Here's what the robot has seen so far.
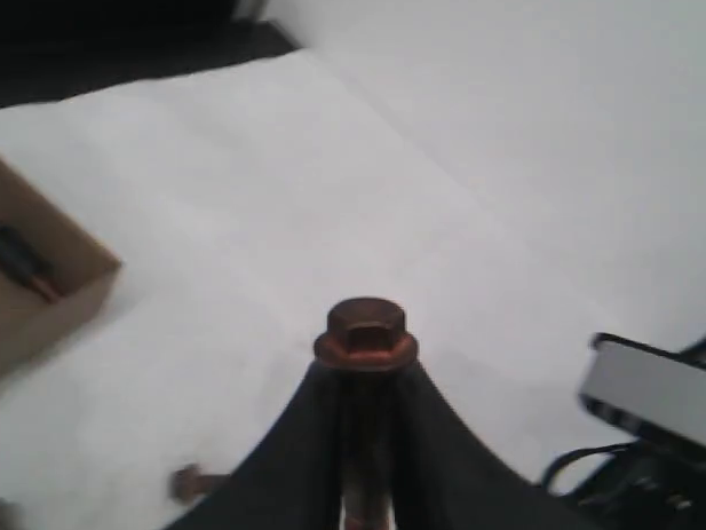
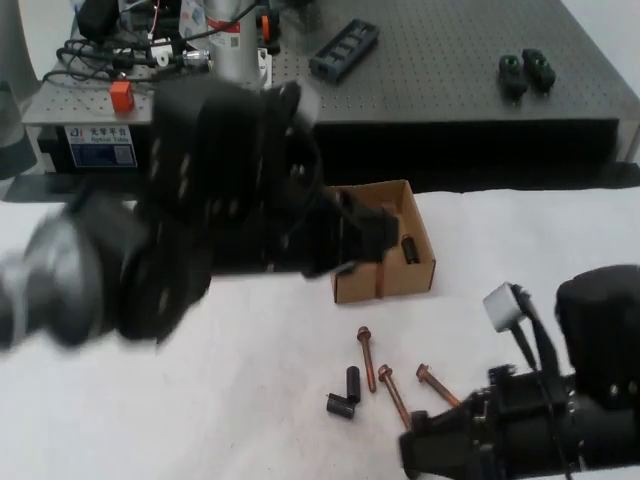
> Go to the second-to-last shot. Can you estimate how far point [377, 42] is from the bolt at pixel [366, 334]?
59.4 cm
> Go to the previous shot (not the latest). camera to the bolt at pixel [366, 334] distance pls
10.1 cm
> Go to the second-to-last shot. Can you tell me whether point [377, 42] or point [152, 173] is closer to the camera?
Point [152, 173]
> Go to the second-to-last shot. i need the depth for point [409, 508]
9.2 cm
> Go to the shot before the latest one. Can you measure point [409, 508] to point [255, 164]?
46.5 cm
